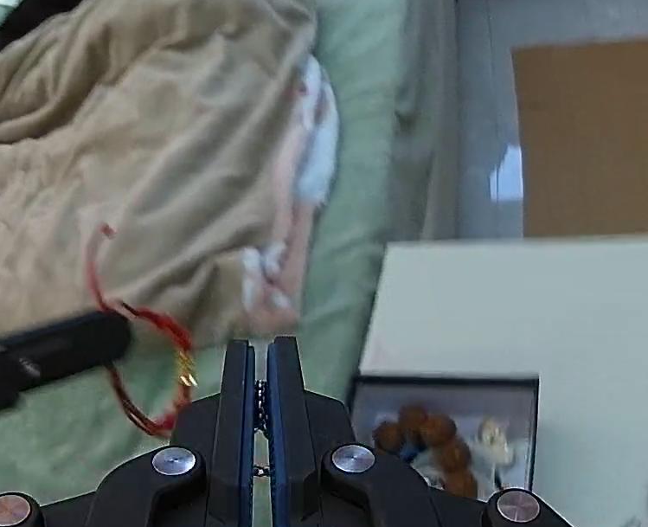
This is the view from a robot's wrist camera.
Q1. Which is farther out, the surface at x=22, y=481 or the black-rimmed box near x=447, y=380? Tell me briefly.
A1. Looks like the surface at x=22, y=481.

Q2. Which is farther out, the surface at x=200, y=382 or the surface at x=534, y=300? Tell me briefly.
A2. Looks like the surface at x=200, y=382.

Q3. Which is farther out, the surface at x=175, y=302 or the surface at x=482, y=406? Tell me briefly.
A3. Looks like the surface at x=175, y=302.

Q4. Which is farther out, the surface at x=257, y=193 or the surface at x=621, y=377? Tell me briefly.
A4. Looks like the surface at x=257, y=193.

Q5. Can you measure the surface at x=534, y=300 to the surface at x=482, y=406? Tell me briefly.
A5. About 9.6 cm.

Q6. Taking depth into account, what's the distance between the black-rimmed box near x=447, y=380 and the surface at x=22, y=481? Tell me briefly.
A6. Straight line: 36.1 cm.

